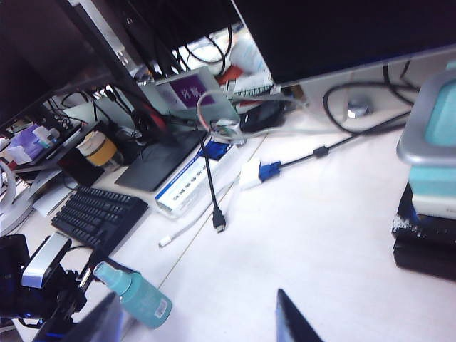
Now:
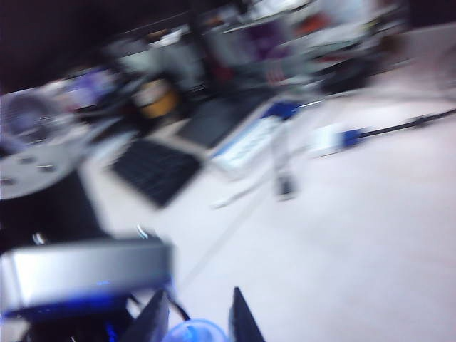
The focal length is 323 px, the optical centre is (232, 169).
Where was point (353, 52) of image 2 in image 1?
[266, 97]
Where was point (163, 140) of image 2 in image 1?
[104, 189]
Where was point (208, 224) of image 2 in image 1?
[153, 264]
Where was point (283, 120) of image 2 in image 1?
[216, 158]
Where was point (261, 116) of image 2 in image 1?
[197, 157]
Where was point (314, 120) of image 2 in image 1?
[241, 157]
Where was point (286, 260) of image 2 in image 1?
[223, 285]
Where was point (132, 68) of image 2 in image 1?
[67, 121]
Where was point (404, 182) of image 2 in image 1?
[311, 202]
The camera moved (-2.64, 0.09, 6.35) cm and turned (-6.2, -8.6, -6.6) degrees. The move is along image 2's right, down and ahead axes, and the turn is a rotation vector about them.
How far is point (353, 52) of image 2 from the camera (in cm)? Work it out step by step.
Match in image 1: (266, 97)
Lens distortion: small
Without the rotation = (266, 97) rotated by (6.2, 8.6, 6.6) degrees = (329, 64)
Parallax in x = 329 − 353 = -24 px
Pixels from centre = 329 − 232 = 97 px
Depth = (focal length × move right − pixels from centre × move ahead) ÷ parallax = (323 × (-2.64) − 97 × 6.35) ÷ (-24) = (-852.72 − 615.95) ÷ (-24) = -1468.67 ÷ (-24) = 61.2 cm
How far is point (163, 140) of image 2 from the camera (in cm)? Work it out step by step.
Match in image 1: (104, 189)
Lens distortion: small
Without the rotation = (104, 189) rotated by (6.2, 8.6, 6.6) degrees = (158, 142)
Parallax in x = 158 − 163 = -5 px, too small to triangulate
Estimated depth ≈ 94.1 cm
